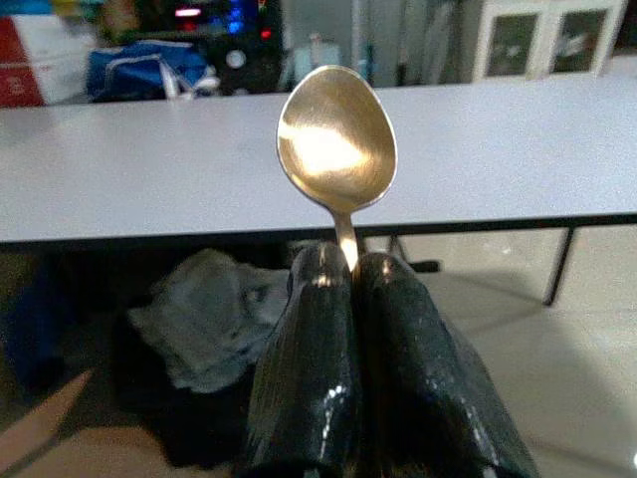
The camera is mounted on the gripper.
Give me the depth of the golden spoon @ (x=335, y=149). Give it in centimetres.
Approximately 12.9 cm
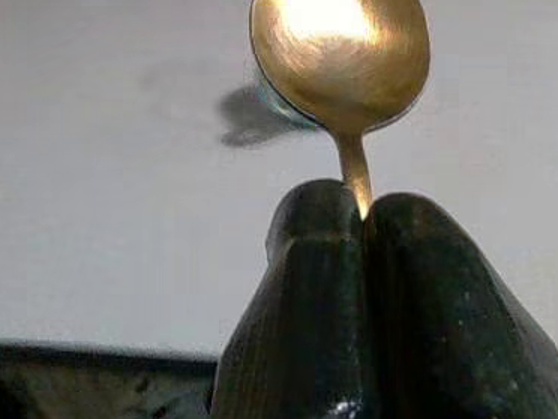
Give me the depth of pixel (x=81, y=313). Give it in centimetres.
Approximately 26.9 cm
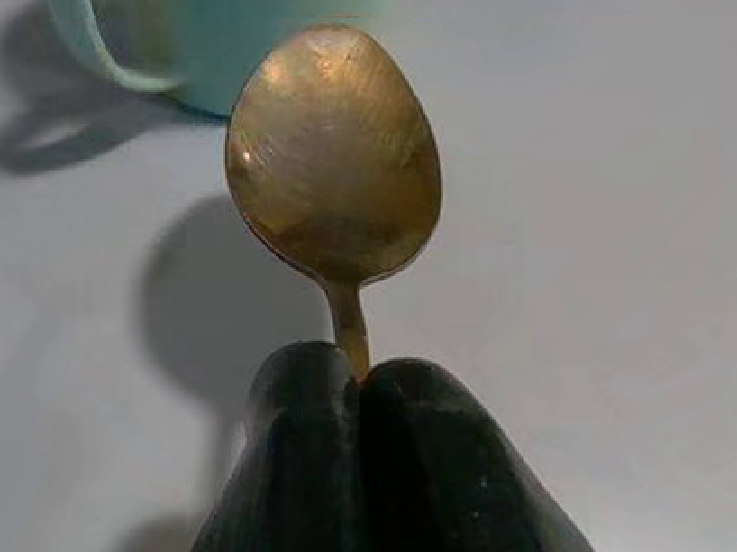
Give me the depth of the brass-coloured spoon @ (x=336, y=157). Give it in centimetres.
Approximately 13.3 cm
